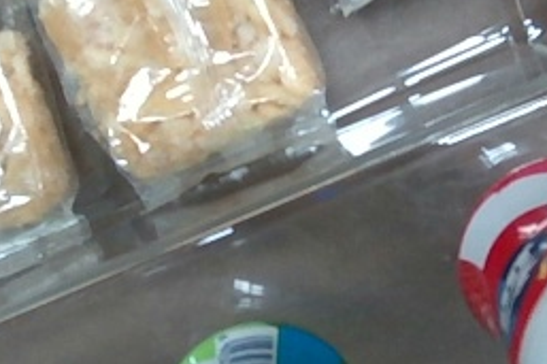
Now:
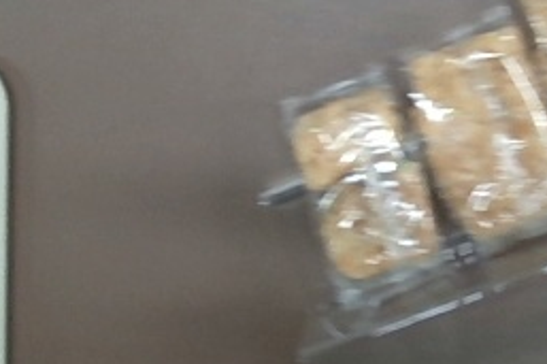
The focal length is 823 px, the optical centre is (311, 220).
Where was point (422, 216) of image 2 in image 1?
[29, 135]
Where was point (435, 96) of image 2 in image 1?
out of view
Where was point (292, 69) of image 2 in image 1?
out of view
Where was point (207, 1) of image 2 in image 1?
out of view
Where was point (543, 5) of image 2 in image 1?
out of view
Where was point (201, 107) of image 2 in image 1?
out of view
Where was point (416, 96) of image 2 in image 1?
out of view
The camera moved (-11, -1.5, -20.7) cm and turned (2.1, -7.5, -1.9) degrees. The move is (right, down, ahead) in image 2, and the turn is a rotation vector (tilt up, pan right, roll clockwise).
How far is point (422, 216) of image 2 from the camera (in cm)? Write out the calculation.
Same point in image 1: (29, 135)
Lens distortion: small
Corrected for the turn = (29, 135) rotated by (-2.1, 7.5, 1.9) degrees = (148, 161)
Shift in x = 148 - 422 = -274 px
Pixels from centre = 148 - 311 = -163 px
Depth = (focal length * move right - pixels from centre * move ahead) / shift = (823 * (-11) - (-163) * (-20.7)) / (-274) = (-9053 - 3374.1) / (-274) = -12427.1 / (-274) = 45.4 cm
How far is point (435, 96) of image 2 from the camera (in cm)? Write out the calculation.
Same point in image 1: out of view, so can't triangulate
Estimated depth ≈ 44.8 cm
